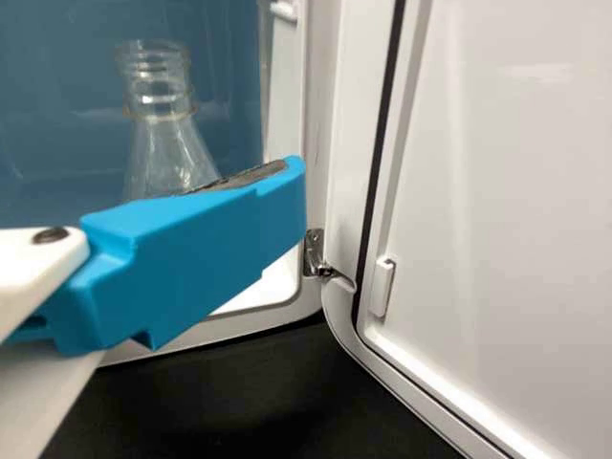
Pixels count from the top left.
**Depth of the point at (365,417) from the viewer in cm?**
Looks like 22.9cm.

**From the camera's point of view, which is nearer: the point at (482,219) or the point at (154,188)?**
The nearer one is the point at (482,219).

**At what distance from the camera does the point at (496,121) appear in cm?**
14.4cm from the camera.

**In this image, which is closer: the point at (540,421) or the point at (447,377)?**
Going with the point at (540,421).

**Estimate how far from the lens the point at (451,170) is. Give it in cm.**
Around 16.3cm.

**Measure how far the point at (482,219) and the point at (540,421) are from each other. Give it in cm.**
It's about 8.6cm.

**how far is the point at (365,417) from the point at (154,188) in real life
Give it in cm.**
Close to 17.1cm.

